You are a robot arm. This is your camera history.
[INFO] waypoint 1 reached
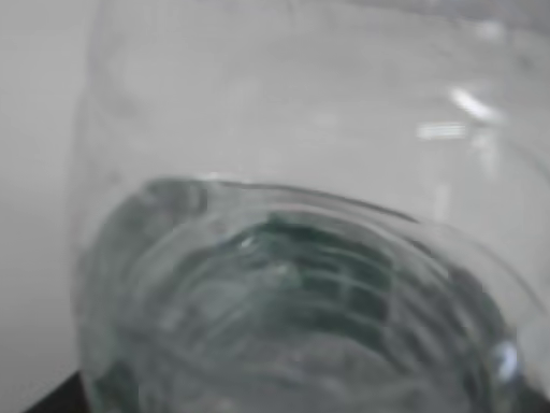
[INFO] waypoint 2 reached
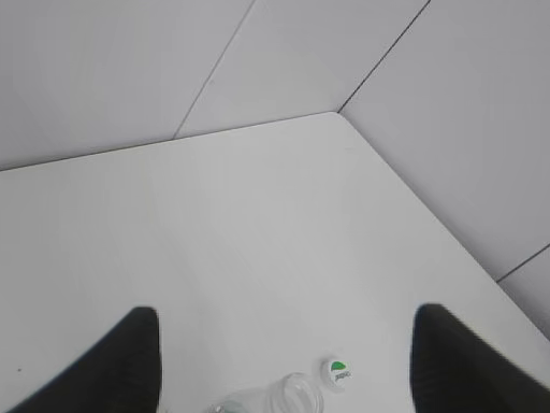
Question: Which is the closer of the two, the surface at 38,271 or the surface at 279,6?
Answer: surface at 38,271

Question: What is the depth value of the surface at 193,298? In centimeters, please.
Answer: 51.1

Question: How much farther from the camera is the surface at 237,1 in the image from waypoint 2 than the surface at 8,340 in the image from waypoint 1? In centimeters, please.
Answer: 33.6

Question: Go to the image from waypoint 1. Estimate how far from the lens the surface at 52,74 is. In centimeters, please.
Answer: 34.9

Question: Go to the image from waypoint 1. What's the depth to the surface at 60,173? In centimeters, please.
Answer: 24.9

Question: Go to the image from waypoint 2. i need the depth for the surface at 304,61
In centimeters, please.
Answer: 69.7

